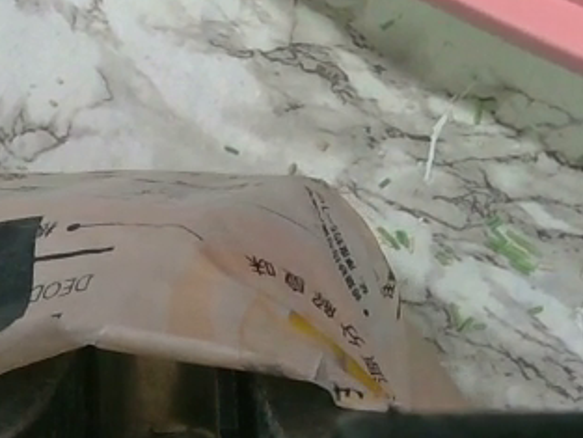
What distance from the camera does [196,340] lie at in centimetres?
10.1

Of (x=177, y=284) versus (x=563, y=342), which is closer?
(x=177, y=284)

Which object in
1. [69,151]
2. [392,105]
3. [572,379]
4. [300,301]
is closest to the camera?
[300,301]

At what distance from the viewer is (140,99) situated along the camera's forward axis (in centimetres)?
31.2

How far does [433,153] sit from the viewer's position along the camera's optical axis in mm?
278

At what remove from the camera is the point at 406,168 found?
0.918ft

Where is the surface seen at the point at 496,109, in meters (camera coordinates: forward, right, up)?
(0.275, 0.073, 0.040)

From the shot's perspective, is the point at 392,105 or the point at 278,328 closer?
the point at 278,328

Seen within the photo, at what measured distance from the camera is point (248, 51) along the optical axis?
30.2 cm

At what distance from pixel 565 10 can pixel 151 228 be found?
12.4 centimetres

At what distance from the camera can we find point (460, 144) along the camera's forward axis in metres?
0.276

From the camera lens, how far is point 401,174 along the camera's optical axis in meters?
0.280

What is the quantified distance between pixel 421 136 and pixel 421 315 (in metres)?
0.066

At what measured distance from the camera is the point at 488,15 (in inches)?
7.77

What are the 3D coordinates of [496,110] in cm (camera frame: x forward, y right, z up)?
(27.5, 7.3, 3.9)

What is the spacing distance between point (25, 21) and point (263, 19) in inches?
4.71

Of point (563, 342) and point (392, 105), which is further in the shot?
point (392, 105)

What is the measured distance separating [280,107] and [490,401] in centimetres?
13.4

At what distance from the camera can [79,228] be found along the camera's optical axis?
5.13 inches

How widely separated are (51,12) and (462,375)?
0.238m

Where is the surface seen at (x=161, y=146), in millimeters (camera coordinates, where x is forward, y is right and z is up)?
(307, -56, 31)

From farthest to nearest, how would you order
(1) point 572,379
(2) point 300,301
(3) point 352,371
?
(1) point 572,379 > (2) point 300,301 > (3) point 352,371

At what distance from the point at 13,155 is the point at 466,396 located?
216 millimetres
